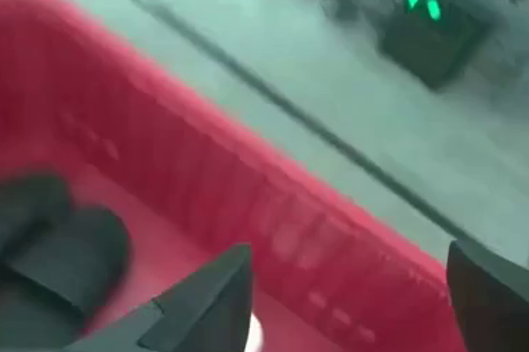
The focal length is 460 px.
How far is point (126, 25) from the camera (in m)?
2.287
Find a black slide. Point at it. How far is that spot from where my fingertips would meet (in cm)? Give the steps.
Where the fingertips would meet: pixel (352, 256), depth ≈ 10.9 cm
Black slide: pixel (69, 269), depth ≈ 43.6 cm
Forward = object depth - fingertip depth = 43.6 - 10.9 = 32.7 cm
Right of the fingertips ≈ -24.1 cm
Down from the fingertips ≈ 6.9 cm
Total distance = √(forward² + right² + down²) = √(32.7² + (-24.1)² + 6.9²) = 41.2 cm
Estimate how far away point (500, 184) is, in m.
2.631
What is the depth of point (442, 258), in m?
2.108
